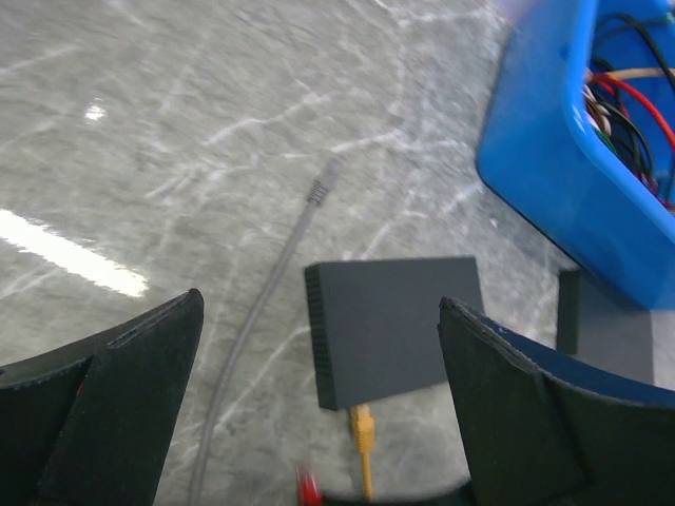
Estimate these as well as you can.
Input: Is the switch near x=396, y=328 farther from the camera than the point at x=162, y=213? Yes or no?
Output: yes
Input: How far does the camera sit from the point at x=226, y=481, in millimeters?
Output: 248 millimeters
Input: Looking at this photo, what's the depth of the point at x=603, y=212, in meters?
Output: 0.380 meters
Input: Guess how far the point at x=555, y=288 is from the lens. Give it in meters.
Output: 0.462 meters
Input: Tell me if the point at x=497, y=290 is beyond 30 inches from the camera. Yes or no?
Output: no
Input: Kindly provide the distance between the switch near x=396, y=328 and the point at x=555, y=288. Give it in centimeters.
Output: 25.7 centimeters
